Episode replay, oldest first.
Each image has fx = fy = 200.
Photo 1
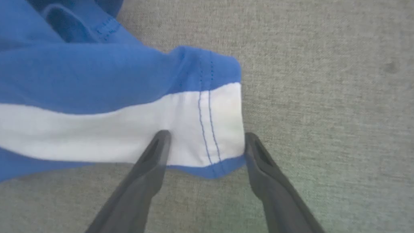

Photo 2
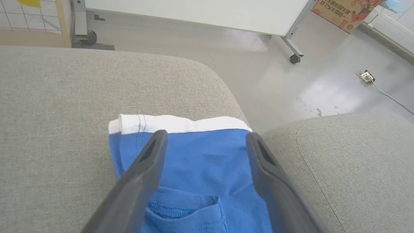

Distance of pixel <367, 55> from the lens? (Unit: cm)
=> 187.6 cm
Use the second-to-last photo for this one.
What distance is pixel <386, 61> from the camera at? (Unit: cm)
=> 9.5 cm
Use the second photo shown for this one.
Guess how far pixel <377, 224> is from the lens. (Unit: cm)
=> 30.1 cm
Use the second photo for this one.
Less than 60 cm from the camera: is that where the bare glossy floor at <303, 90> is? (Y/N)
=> N
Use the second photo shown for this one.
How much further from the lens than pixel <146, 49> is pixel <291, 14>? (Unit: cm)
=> 21.2 cm
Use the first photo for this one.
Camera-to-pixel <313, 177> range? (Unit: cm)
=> 9.6 cm
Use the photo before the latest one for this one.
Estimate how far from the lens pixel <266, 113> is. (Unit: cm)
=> 10.0 cm
